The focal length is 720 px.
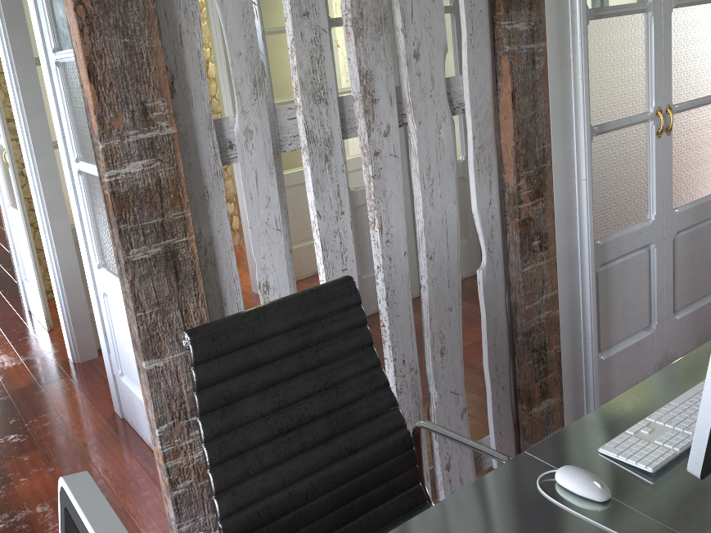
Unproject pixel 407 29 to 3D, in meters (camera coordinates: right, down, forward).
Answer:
(0.15, -0.68, 2.02)

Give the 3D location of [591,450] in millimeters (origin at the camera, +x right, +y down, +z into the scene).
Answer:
(453, 353, 1434)

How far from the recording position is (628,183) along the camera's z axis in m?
2.79

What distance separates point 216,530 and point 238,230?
401cm

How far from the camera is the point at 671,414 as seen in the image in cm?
151

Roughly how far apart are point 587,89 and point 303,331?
56.0 inches

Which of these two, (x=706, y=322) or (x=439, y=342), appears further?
(x=706, y=322)

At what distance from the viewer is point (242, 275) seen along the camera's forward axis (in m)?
5.07

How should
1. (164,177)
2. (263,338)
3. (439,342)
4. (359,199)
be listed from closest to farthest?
(263,338)
(164,177)
(439,342)
(359,199)

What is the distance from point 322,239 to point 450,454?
3.05 feet

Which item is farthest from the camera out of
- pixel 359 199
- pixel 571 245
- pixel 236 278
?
pixel 359 199

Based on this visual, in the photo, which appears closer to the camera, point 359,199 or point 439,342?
point 439,342

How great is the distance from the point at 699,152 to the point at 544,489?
221cm

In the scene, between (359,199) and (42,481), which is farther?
(359,199)

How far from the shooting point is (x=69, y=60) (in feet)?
8.57

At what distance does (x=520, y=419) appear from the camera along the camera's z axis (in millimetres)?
2649

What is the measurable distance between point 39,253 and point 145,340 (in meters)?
3.63

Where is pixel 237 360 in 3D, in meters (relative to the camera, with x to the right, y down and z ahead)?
(-0.24, 0.19, 1.51)

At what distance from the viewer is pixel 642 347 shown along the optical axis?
3030 millimetres

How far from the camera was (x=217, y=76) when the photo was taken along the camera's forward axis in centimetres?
735

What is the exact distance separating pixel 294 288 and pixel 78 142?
1.36 m

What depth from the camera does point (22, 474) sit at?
9.69 ft

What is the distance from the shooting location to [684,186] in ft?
9.93
